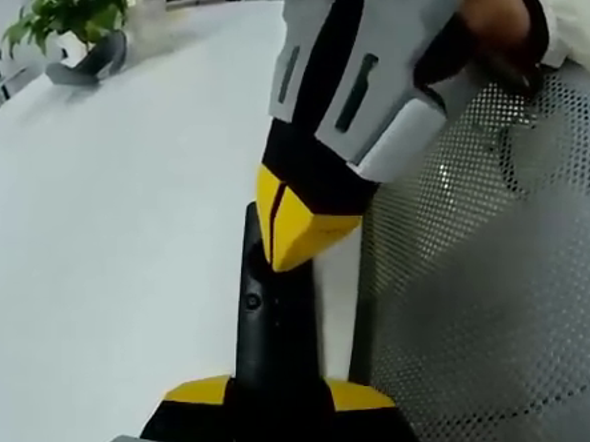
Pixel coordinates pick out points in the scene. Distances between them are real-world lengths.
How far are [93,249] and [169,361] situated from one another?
0.104 metres

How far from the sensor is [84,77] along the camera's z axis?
1.105 feet

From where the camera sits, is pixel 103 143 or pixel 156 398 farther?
pixel 103 143

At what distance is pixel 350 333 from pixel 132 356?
12.0 cm

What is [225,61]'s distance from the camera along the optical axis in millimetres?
380

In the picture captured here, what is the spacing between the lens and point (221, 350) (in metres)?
0.129

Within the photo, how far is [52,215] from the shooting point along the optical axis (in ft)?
0.606

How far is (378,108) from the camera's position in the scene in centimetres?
6.3

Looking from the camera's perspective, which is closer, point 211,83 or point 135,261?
point 135,261

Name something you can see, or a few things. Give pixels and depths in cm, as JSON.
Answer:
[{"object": "remote control", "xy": [271, 336], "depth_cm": 11.5}, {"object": "white table", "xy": [67, 282], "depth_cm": 14.6}]

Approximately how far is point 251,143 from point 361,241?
129 millimetres

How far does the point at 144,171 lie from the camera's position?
215mm

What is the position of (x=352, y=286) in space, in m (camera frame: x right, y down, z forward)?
(0.032, 0.037, 0.153)

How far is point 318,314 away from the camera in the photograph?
14.3 cm

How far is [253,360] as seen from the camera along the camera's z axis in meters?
0.108

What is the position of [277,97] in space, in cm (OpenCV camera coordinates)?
(-0.7, -5.2, 11.2)

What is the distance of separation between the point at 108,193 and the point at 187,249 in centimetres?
10.3

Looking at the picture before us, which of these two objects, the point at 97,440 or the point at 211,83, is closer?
the point at 97,440
